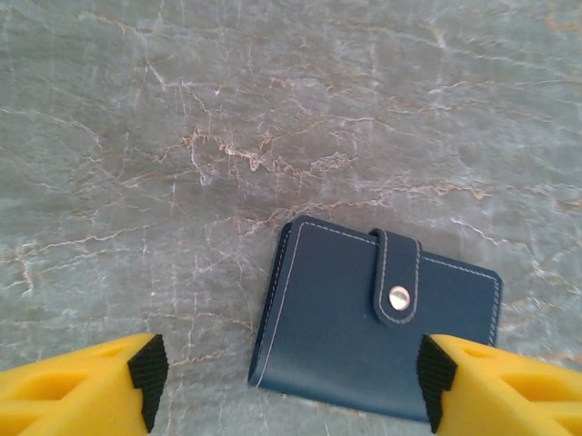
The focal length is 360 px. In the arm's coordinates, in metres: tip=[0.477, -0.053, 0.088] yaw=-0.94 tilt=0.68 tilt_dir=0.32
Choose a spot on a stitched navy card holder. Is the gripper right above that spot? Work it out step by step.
Stitched navy card holder: pixel (350, 349)
Going straight down, the gripper lands at: (261, 329)
Error right in the picture: about 0.039 m
Error up in the picture: about -0.010 m
Picture right, in the arm's axes = (cos(yaw), sin(yaw)) = (cos(-0.94), sin(-0.94)) = (0.590, -0.808)
Picture up, in the arm's axes = (-sin(yaw), cos(yaw)) = (0.808, 0.590)
Move = error right * picture right + error up * picture up = 0.039 * (0.590, -0.808) + (-0.010) * (0.808, 0.590) = (0.015, -0.037) m
Goal = tip + move = (0.477, -0.053) + (0.015, -0.037) = (0.492, -0.090) m
Length of the move = sqrt(0.015^2 + (-0.037)^2) = 0.040 m
Lined up (within 0.02 m)? 0.040 >= 0.02, so no
